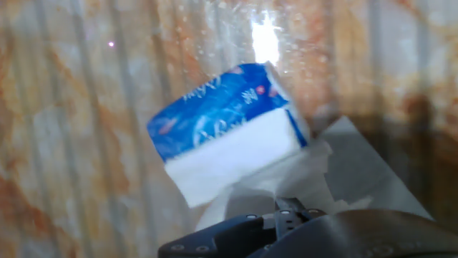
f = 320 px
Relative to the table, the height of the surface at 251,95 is 0.032 m.
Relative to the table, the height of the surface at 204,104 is 0.036 m.
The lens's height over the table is 0.358 m.
